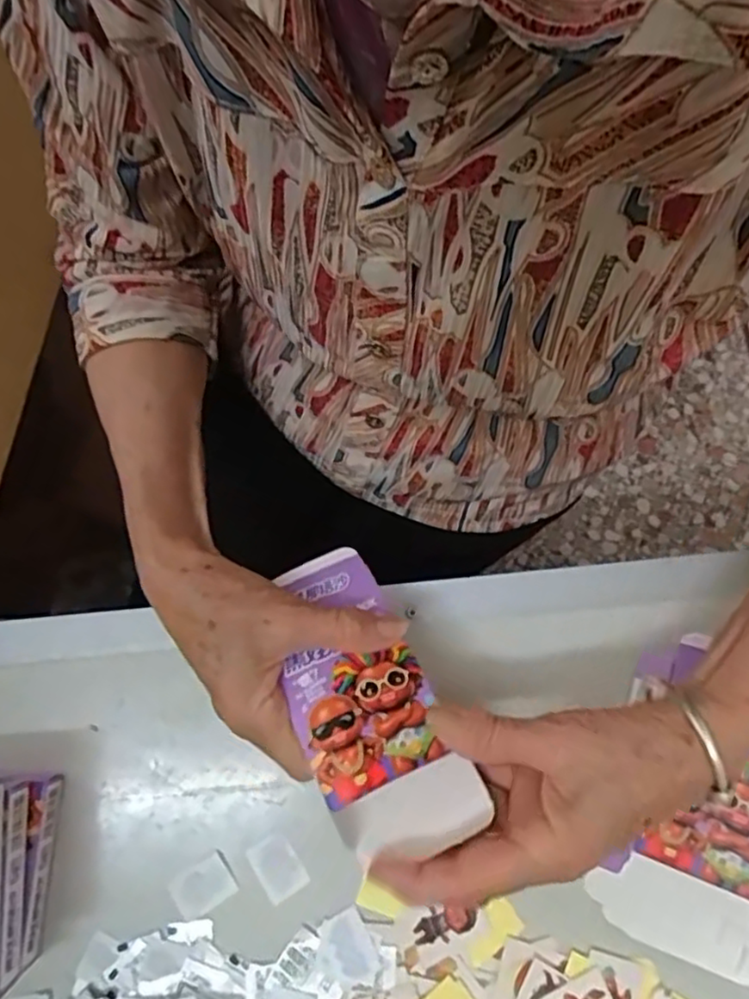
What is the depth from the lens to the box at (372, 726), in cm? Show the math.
Edges: (291, 570), (433, 857)
Actual size across the view ≈ 15.2 cm
Size in the image = √((433 − 291)² + (857 − 570)²) = 320 px
Focal length ≈ 660 px
Distance = focal length × actual size ÷ size in the image = 660 × 15.2 ÷ 320 = 31.4 cm
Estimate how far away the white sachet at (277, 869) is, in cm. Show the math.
Edges: (260, 841), (293, 895)
Actual size across the view ≈ 3.4 cm
Size in the image = √((293 − 260)² + (895 − 841)²) = 63 px
Distance = focal length × actual size ÷ size in the image = 660 × 3.4 ÷ 63 = 35.6 cm
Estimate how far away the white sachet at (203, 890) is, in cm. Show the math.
Edges: (174, 904), (231, 870)
Actual size across the view ≈ 3.5 cm
Size in the image = √((231 − 174)² + (904 − 870)²) = 66 px
Distance = focal length × actual size ÷ size in the image = 660 × 3.5 ÷ 66 = 35.0 cm
